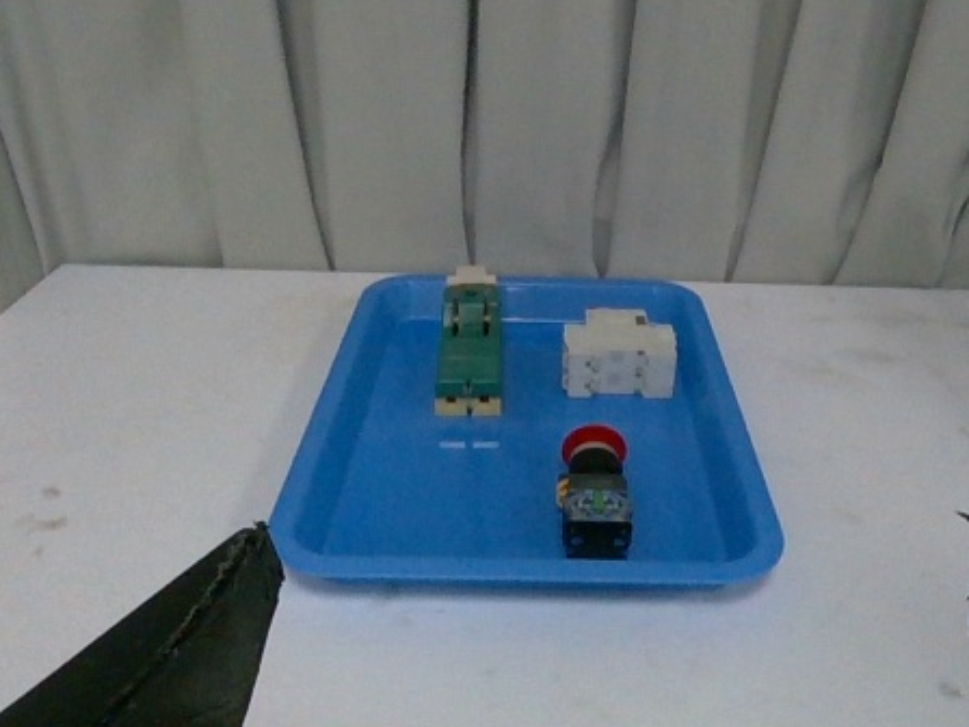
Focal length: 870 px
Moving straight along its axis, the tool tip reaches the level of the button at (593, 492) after 276 millimetres.
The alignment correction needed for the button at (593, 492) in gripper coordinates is 22 millimetres to the right and 217 millimetres down.
